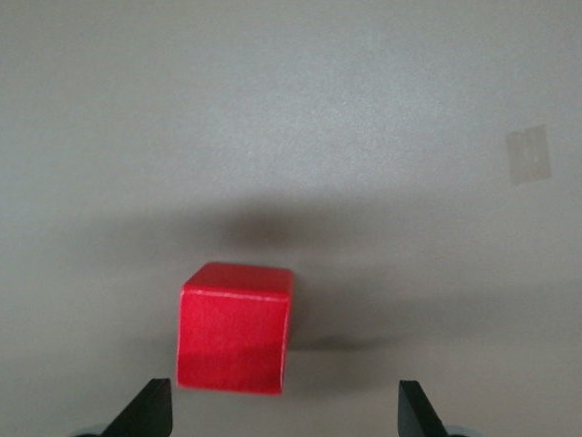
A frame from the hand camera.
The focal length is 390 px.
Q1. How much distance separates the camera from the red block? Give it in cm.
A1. 17.5 cm.

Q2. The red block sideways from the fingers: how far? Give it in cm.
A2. 2.4 cm to the left or so.

